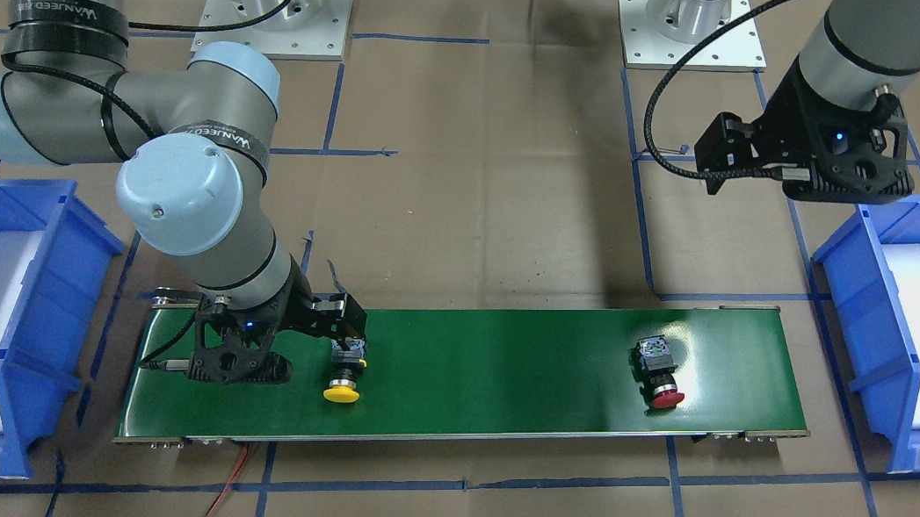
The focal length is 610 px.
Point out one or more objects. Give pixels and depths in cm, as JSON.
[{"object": "red black wire pair", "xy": [246, 448], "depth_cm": 73.3}]
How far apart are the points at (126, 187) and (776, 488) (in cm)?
75.4
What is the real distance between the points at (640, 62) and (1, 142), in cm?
87.6
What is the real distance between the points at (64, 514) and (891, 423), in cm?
97.7
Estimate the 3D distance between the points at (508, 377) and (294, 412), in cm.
24.7
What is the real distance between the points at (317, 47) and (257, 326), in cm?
65.3
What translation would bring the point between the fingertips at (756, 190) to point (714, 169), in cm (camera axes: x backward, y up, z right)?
4.4, 1.7, -5.4
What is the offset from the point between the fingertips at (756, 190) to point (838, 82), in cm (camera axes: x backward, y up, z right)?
18.5, 6.9, -1.2
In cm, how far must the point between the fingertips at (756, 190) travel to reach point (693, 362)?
25.8
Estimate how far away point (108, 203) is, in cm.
90.1
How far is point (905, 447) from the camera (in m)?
0.72
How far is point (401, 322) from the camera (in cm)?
76.1
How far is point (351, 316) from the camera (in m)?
0.62
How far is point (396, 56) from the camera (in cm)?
106.1
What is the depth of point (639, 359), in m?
0.74
